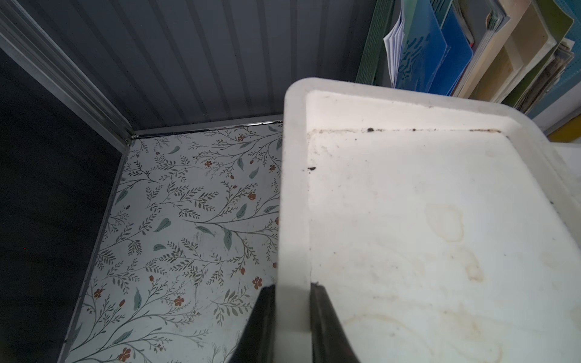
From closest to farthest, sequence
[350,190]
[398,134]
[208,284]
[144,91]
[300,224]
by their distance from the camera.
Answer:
[300,224] → [350,190] → [398,134] → [208,284] → [144,91]

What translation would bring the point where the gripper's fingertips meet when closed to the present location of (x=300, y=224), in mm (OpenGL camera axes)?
(5, 31, 0)

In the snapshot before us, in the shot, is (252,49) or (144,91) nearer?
(252,49)

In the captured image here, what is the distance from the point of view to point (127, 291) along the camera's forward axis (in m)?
0.347

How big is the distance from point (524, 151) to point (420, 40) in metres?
0.214

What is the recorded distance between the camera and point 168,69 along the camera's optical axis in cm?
42.5

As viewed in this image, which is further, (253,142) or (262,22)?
(253,142)

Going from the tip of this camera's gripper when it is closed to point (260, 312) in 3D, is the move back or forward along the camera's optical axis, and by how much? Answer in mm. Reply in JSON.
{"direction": "back", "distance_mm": 25}

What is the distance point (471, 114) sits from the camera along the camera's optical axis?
0.484 ft

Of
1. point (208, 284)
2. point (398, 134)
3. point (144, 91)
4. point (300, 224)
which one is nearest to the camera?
point (300, 224)

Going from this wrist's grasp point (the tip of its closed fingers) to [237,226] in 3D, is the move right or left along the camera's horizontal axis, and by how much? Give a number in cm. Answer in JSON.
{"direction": "left", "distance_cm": 9.9}

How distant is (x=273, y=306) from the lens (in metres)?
0.076

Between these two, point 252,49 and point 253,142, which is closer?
point 252,49

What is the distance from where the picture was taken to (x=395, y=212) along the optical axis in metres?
0.128

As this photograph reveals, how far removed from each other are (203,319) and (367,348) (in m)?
0.314

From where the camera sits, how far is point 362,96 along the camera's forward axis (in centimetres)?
13.9

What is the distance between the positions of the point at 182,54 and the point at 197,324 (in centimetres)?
46.0

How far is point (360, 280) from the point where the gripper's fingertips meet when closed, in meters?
0.041

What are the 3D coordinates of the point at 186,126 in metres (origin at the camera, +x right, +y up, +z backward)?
(-0.262, 0.130, -0.517)

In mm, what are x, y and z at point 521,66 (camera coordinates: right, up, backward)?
(277, 128, -242)

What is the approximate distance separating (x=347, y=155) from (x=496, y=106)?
11.9 cm

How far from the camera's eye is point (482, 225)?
0.125 meters

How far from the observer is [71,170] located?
40.2cm

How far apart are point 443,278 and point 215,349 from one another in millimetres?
334

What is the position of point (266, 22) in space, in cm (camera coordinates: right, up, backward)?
(-4.3, 27.4, -37.4)

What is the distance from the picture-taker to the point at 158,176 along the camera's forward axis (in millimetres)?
447

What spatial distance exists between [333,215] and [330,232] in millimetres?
10
